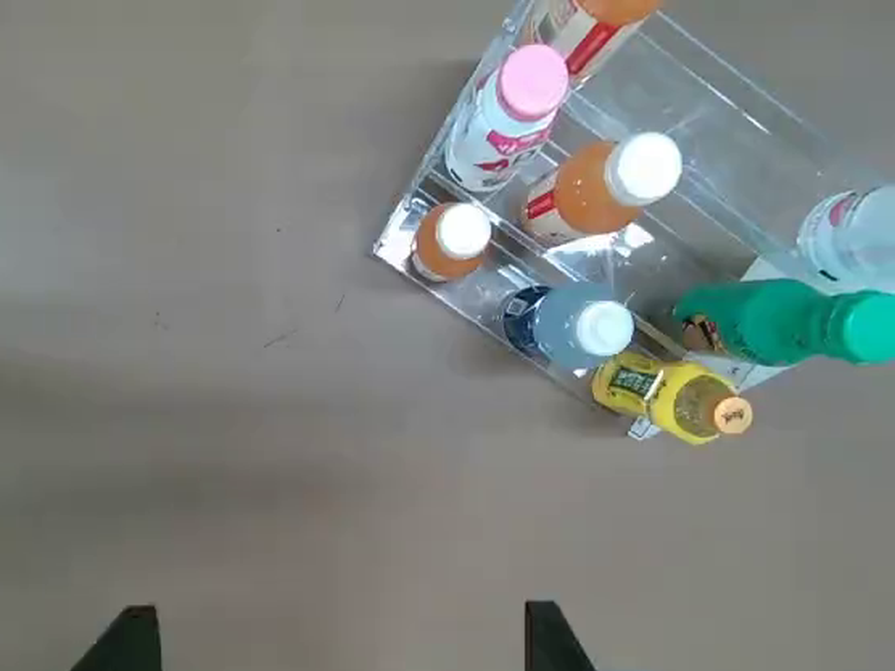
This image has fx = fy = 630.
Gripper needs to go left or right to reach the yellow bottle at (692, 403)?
right

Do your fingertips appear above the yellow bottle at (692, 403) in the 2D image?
no

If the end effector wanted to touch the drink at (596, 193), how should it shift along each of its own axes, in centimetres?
right: 14, up: 15 and forward: 26

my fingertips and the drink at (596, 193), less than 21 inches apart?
yes

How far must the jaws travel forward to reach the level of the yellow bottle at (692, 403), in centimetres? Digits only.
33

